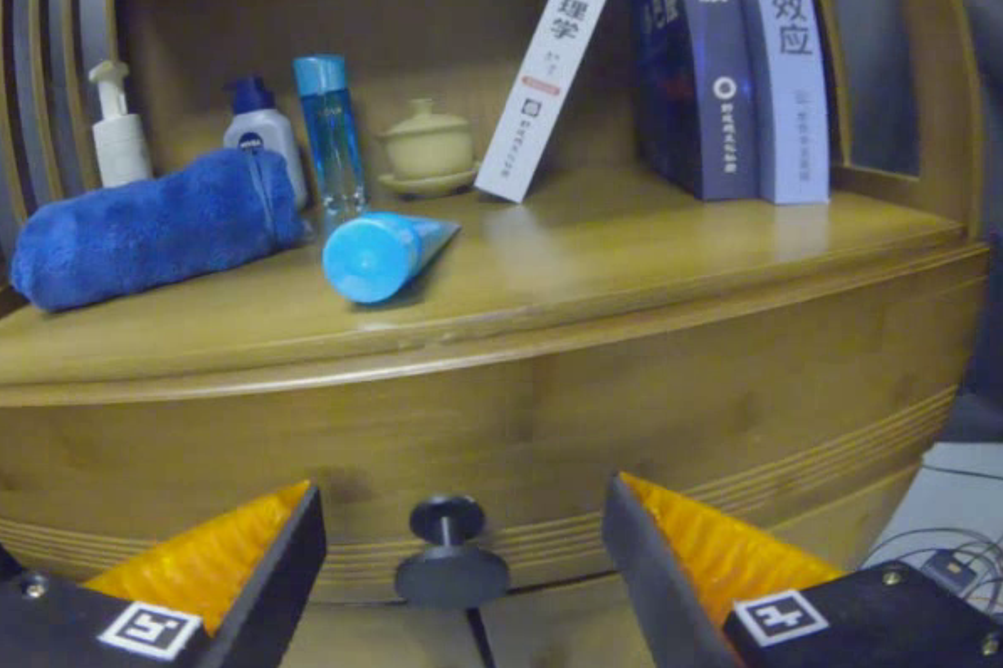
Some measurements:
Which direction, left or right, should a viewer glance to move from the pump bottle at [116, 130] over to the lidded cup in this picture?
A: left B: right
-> B
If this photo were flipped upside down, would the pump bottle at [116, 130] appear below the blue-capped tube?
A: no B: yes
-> B
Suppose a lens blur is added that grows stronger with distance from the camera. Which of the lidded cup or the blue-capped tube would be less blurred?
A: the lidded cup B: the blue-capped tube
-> B
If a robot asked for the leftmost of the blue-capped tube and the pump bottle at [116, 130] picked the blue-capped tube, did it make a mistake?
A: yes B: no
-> A
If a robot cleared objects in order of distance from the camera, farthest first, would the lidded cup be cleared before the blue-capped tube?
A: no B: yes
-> B
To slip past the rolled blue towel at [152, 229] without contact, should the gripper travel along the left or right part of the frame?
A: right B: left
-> A
